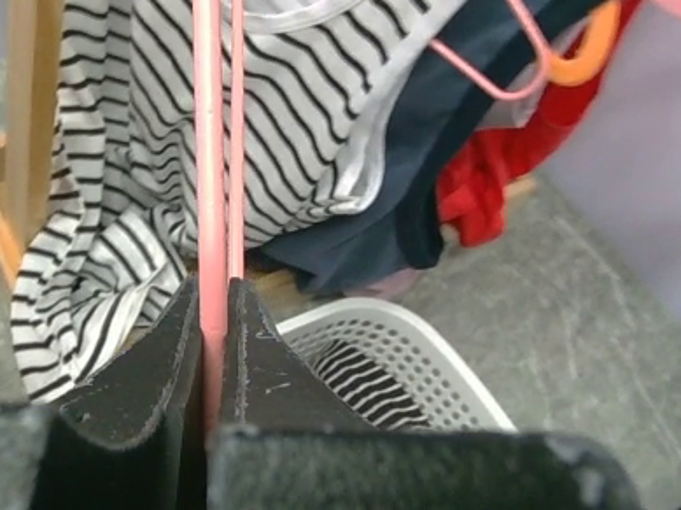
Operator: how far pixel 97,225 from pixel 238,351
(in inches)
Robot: 17.5 in or so.
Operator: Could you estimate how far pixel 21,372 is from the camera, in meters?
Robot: I'd estimate 0.471 m.
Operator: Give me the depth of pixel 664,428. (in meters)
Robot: Looks like 0.732 m.
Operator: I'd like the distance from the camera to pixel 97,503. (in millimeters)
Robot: Pixel 97,503 sits about 47 mm away.
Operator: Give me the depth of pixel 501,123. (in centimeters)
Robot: I'd estimate 52.7 cm.
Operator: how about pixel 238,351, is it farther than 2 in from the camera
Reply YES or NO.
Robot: YES
